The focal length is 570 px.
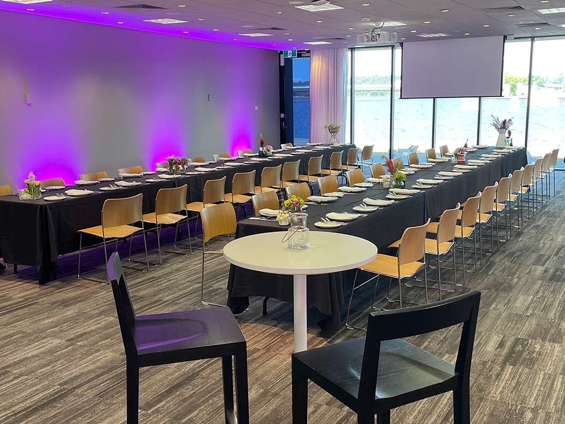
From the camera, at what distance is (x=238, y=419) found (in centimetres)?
278

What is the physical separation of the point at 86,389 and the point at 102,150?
7504mm

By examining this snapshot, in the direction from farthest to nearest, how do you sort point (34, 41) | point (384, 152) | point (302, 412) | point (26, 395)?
point (384, 152), point (34, 41), point (26, 395), point (302, 412)

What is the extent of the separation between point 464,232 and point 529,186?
4496 mm

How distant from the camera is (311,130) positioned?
1639 cm

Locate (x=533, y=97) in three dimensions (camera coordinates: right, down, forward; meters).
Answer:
(6.21, -2.84, 14.09)

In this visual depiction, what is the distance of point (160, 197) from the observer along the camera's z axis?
22.1ft

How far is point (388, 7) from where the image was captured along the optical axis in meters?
8.67

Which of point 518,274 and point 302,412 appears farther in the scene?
point 518,274

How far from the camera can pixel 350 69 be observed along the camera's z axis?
1598cm

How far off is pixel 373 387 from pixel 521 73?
13.8m

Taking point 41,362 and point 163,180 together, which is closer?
point 41,362

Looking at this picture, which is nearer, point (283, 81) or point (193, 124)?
point (193, 124)

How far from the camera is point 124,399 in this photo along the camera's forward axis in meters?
3.62

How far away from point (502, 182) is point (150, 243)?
4.76m

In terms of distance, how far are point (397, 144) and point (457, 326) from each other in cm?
1155

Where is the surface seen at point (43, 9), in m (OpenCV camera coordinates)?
(-3.63, -3.07, 8.63)

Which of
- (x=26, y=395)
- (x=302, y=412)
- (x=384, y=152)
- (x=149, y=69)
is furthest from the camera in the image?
(x=384, y=152)

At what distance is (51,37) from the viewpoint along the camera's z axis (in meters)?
9.45

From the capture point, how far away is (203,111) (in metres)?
13.1

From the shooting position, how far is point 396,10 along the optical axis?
9018 mm

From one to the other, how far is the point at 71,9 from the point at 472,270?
22.6ft

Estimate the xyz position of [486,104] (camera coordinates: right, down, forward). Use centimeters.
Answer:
(531, -279, 1481)
